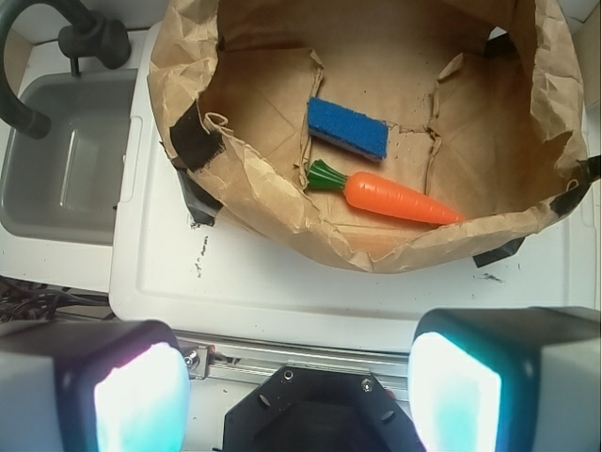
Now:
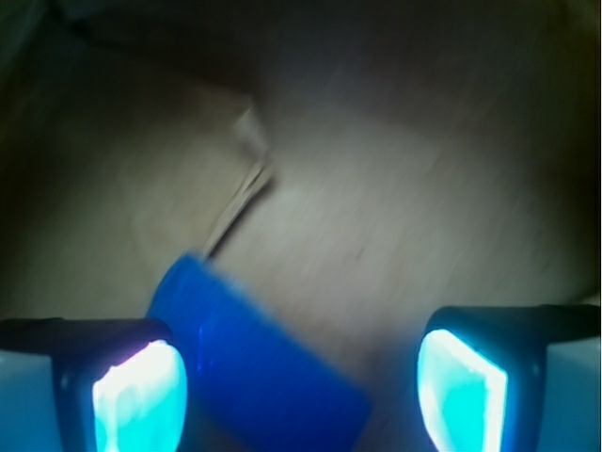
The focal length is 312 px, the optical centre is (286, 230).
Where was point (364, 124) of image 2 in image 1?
[350, 46]
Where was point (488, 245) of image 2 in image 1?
[410, 72]
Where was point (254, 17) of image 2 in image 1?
[299, 20]
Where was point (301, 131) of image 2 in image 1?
[328, 56]
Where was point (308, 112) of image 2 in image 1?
[328, 48]
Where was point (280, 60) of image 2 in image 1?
[312, 33]
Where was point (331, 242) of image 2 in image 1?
[353, 91]
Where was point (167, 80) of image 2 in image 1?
[270, 54]
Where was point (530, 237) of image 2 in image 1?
[425, 64]
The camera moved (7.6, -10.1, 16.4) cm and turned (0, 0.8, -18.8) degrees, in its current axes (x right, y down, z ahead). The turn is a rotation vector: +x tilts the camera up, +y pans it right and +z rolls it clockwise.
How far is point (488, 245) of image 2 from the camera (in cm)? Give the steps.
In image 1: (410, 72)
Lens distortion: too large to triangulate
Estimated depth ≈ 10.0 cm
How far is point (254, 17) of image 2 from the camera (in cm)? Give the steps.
In image 1: (299, 20)
Lens distortion: too large to triangulate
Estimated depth ≈ 9.8 cm
